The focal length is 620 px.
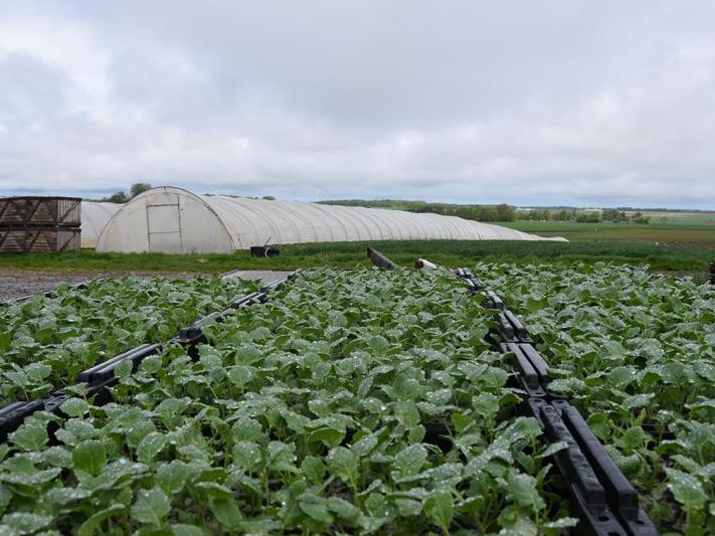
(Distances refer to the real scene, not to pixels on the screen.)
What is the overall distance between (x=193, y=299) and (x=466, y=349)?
2.85 meters

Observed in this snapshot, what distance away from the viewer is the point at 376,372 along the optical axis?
243cm

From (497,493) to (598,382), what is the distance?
94 cm

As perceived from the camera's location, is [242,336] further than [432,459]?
Yes

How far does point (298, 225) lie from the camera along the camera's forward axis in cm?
2325

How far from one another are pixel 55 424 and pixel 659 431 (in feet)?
7.30

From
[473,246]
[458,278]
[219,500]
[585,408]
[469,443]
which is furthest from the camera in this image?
[473,246]

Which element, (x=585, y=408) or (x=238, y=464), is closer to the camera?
(x=238, y=464)

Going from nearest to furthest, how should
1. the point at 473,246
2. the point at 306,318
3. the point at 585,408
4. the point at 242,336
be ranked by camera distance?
the point at 585,408 < the point at 242,336 < the point at 306,318 < the point at 473,246

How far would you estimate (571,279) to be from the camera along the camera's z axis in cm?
608

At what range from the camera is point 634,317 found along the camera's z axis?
3718 millimetres

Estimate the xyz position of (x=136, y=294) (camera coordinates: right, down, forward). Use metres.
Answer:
(-1.85, 0.22, 5.17)

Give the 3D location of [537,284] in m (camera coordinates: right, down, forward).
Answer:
(1.60, 0.14, 5.45)

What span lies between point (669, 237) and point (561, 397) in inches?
1648

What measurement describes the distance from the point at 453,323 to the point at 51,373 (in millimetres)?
2160

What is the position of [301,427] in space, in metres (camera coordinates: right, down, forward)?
(-0.18, 0.52, 1.99)

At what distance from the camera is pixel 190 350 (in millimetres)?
3687

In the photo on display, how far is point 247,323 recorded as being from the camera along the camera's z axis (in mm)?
3986

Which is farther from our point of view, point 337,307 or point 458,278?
point 458,278

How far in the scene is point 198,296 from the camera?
17.0 feet

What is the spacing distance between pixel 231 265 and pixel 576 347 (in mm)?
13107

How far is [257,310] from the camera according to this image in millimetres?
4392

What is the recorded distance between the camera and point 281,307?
4.21 m
